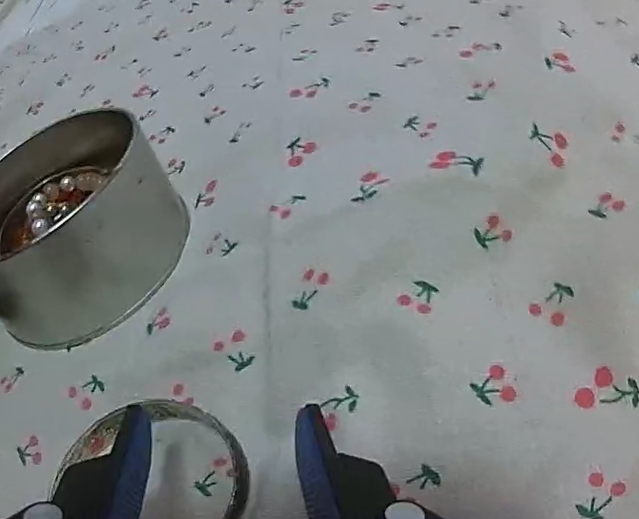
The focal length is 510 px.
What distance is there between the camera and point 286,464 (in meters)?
0.126

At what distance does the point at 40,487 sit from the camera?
0.452 ft

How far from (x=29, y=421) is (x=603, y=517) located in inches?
7.20

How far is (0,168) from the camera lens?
0.663 ft

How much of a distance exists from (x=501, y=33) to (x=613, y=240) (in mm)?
116

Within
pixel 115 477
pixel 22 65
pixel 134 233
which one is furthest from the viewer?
pixel 22 65

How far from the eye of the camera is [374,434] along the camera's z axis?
12.5 centimetres

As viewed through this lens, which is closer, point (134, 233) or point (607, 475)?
point (607, 475)

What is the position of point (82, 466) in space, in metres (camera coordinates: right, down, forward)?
(-0.045, 0.040, 0.084)

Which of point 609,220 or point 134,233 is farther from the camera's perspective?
point 134,233

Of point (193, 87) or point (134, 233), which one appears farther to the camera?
point (193, 87)

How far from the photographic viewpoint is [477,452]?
0.379 feet

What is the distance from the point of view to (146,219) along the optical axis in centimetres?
17.3

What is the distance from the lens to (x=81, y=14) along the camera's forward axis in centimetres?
45.2

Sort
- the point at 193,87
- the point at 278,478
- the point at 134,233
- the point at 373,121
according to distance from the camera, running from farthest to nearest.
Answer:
1. the point at 193,87
2. the point at 373,121
3. the point at 134,233
4. the point at 278,478

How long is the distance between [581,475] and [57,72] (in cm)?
40.7

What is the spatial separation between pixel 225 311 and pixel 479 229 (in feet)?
0.274

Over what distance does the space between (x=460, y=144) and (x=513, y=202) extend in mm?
30

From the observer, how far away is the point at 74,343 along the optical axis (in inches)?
6.79

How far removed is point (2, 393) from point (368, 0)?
10.98 inches

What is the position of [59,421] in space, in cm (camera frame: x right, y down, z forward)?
(-8.8, 5.6, 15.2)

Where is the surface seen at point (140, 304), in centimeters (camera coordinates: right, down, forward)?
(-6.5, 1.6, 17.6)

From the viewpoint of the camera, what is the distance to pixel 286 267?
0.159 metres
